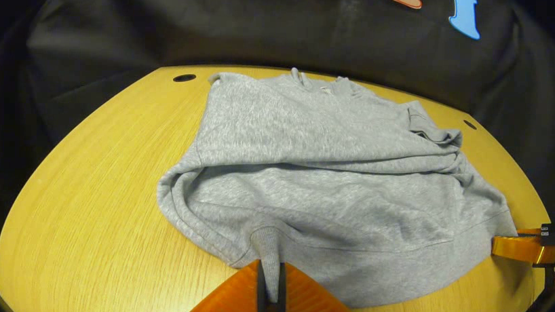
closer one (pixel column 232, row 205, the black cloth wall at pixel column 276, row 25) - Pixel column 232, row 205
deeper object, pixel column 216, row 130 vs pixel column 182, row 123 - Pixel column 182, row 123
measured distance the black cloth wall at pixel column 276, row 25 to the yellow wooden bench at pixel column 99, row 228 - 53.8 cm
